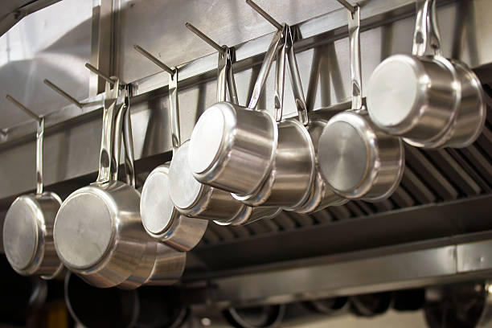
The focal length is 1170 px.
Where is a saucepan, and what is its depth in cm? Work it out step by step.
Pixel: (112, 221)
Endpoints: (107, 83), (121, 287)
Size in the image = sqrt((121 - 107)**2 + (287 - 83)**2) = 204 px
True size ~ 37.8 cm
Distance from the camera = focal length * true size / size in the image = 1170 * 37.8 / 204 = 216.8 cm
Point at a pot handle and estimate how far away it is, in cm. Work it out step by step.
Pixel: (355, 57)
Endpoints: (354, 6), (357, 109)
Size in the image = sqrt((357 - 354)**2 + (109 - 6)**2) = 103 px
True size ~ 16.6 cm
Distance from the camera = focal length * true size / size in the image = 1170 * 16.6 / 103 = 188.6 cm
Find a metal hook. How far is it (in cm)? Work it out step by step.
Pixel: (153, 59)
Endpoints: (133, 45), (174, 73)
Size in the image = sqrt((174 - 133)**2 + (73 - 45)**2) = 50 px
True size ~ 9.1 cm
Distance from the camera = focal length * true size / size in the image = 1170 * 9.1 / 50 = 212.9 cm
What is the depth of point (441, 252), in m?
2.659
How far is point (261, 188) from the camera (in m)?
1.870
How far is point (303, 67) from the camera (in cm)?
205.2
